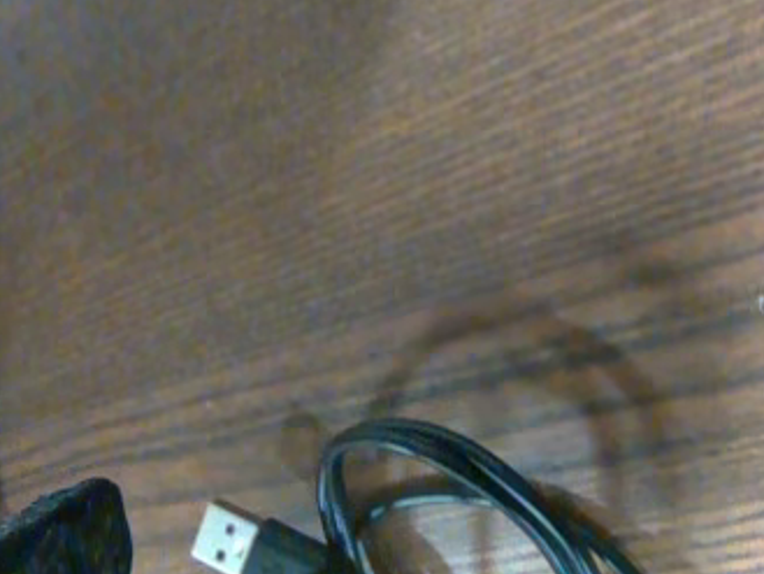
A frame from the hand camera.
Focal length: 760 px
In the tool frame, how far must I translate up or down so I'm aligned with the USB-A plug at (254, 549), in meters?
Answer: 0.059 m down
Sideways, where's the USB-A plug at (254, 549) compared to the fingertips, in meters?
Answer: 0.054 m left
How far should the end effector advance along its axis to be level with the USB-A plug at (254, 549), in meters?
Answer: 0.052 m
